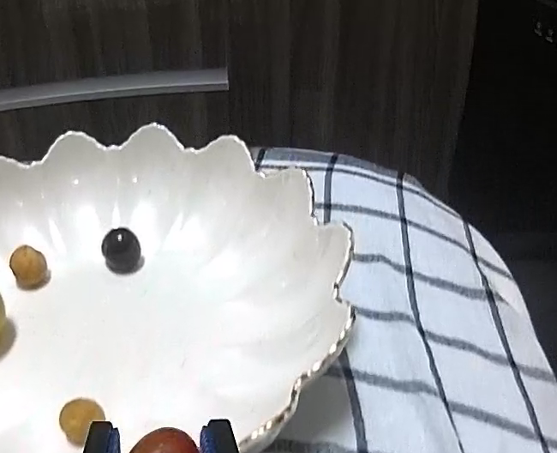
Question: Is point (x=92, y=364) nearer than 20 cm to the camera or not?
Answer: no

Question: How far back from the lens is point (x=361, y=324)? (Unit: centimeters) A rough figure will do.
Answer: approximately 32 cm

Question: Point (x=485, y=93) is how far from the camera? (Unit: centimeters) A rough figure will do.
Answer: approximately 79 cm

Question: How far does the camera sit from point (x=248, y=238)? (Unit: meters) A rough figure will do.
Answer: approximately 0.34 m

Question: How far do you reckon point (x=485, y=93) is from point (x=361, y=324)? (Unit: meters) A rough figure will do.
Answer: approximately 0.61 m

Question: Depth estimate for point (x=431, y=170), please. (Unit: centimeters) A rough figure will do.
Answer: approximately 98 cm

